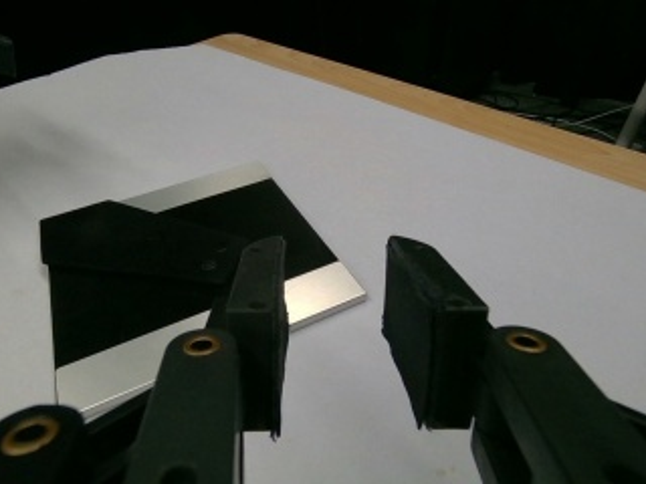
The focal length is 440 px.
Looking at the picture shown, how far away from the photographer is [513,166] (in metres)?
0.34

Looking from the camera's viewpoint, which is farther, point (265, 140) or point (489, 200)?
point (265, 140)

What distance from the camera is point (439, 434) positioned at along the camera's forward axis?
185 mm

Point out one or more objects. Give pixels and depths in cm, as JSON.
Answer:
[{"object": "plate", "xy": [174, 273], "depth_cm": 24.7}]

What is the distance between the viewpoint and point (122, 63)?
51.3 cm

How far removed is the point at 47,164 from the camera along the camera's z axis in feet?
1.14

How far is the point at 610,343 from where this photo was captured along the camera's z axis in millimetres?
220

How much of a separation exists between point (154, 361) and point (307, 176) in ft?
0.58

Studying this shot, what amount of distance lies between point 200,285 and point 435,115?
29.3 cm

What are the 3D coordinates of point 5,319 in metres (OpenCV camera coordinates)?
(-0.173, 0.042, 0.228)

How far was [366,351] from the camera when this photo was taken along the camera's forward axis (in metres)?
0.21

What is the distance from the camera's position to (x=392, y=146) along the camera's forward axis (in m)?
0.36

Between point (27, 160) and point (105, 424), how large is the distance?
37.3cm

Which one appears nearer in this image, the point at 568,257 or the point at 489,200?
the point at 568,257

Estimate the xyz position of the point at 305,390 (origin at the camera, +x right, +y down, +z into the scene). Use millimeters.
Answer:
(-8, 68, 199)

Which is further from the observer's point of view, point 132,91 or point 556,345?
point 132,91

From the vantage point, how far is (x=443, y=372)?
0.248 ft

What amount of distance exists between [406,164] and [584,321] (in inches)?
6.46
